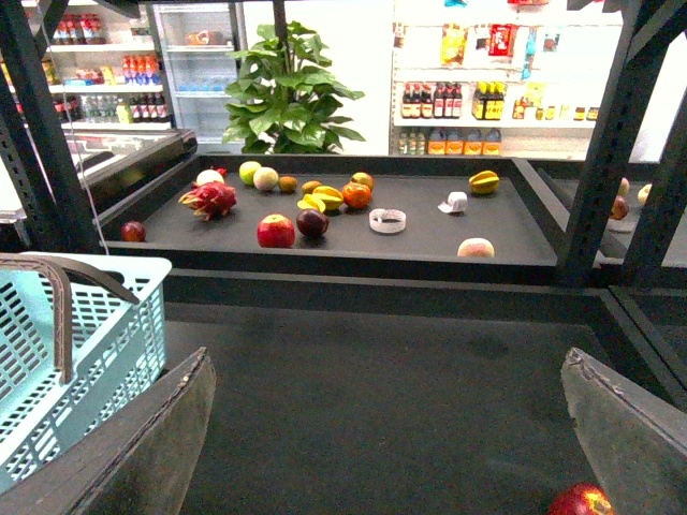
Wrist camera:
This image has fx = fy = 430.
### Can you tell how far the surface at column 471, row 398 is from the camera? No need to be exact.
64 cm

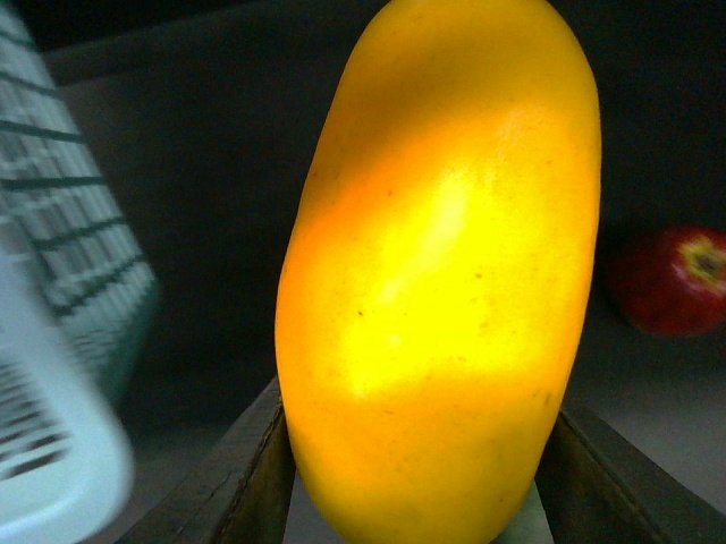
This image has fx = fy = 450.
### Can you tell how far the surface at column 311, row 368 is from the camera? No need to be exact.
7 cm

